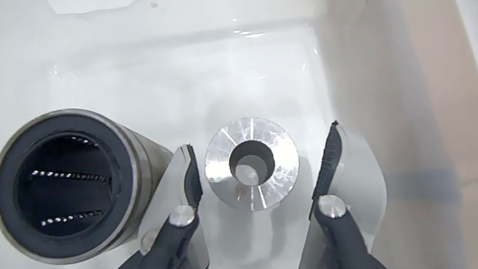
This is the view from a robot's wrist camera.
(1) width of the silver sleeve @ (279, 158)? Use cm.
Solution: about 3.8 cm
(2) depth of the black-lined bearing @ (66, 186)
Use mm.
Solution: about 104 mm
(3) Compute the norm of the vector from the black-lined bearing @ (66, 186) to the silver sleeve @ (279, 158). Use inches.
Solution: about 3.3 in
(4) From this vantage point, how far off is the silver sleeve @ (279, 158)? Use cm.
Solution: about 10.9 cm
